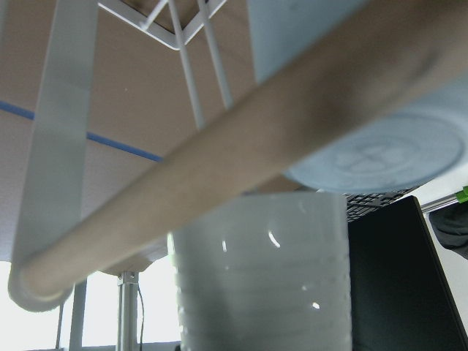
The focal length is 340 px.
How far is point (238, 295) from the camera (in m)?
0.10
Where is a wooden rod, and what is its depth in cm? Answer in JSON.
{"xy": [397, 49], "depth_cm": 5.4}
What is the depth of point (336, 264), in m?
0.10
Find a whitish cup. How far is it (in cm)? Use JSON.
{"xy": [262, 262], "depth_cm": 9.4}
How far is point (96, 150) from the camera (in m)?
0.33
